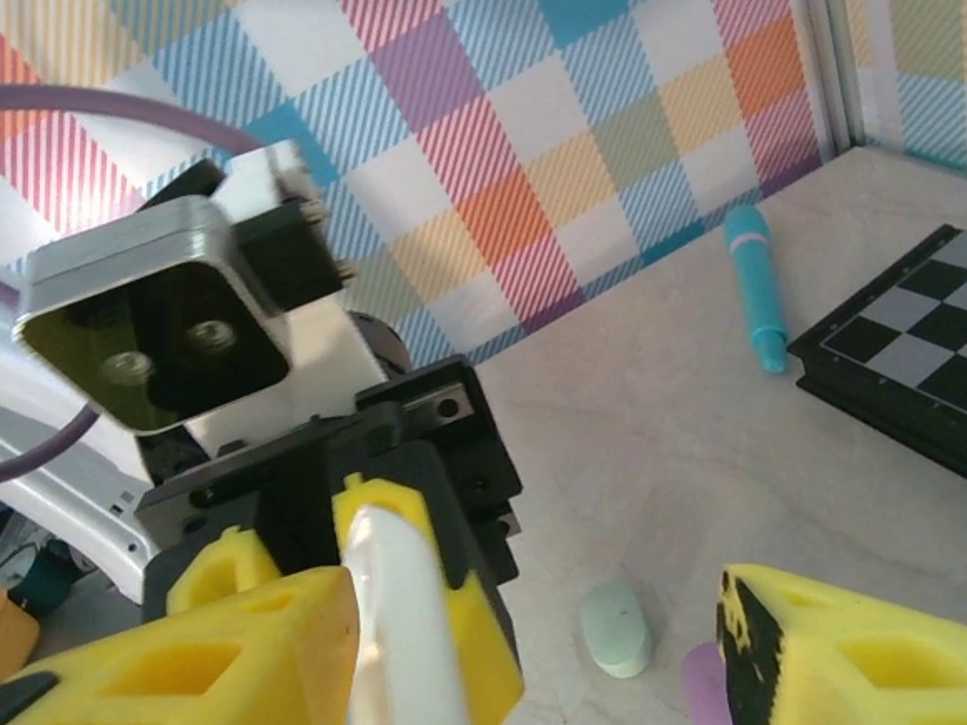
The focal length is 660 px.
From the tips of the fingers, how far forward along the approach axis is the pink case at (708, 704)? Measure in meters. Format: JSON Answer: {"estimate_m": 0.169}
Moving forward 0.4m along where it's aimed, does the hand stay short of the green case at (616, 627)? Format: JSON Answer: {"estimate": false}
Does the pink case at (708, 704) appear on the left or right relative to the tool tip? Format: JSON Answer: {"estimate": "right"}
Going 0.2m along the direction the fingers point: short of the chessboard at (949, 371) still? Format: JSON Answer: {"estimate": true}
